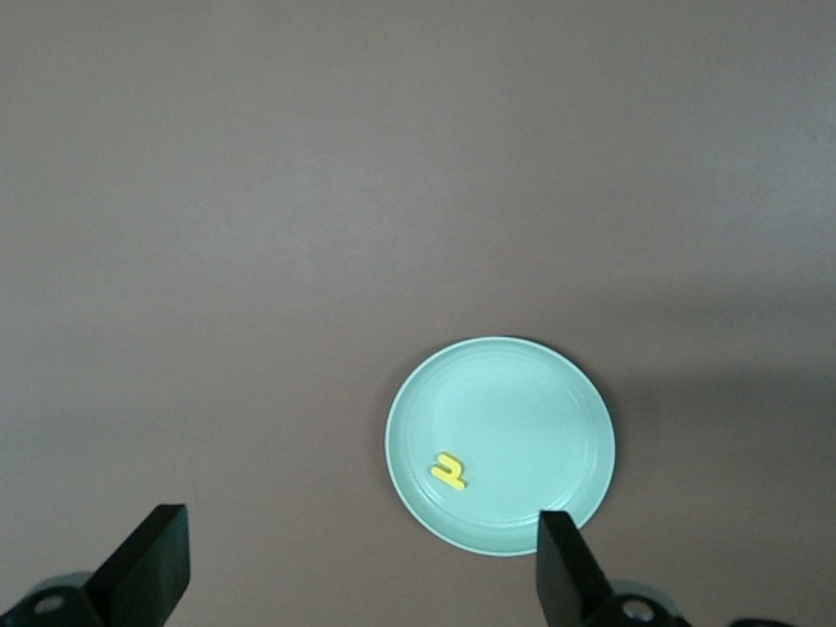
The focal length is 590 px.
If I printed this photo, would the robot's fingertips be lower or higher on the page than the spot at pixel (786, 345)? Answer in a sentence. The robot's fingertips are lower in the photo.
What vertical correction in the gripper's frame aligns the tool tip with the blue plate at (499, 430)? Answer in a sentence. The gripper's vertical error to the blue plate at (499, 430), expressed in its own frame, is 7.5 cm down.
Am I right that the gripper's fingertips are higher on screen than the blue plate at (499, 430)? No.
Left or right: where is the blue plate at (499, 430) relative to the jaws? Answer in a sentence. From the hand's current position, the blue plate at (499, 430) is to the right.
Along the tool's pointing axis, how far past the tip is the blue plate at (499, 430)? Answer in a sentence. For the fingertips to be even with the blue plate at (499, 430), the arm must advance 36.9 cm.
